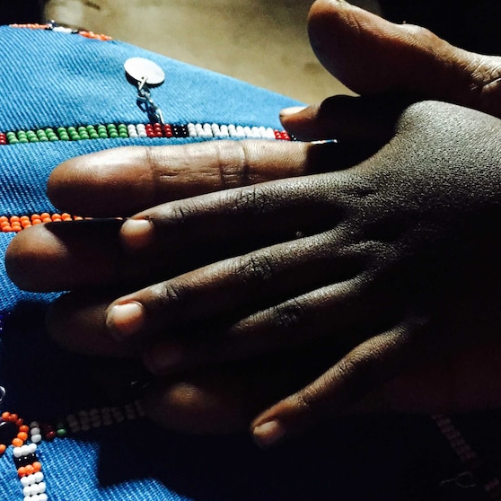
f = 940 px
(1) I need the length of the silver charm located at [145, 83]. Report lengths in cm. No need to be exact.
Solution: 4
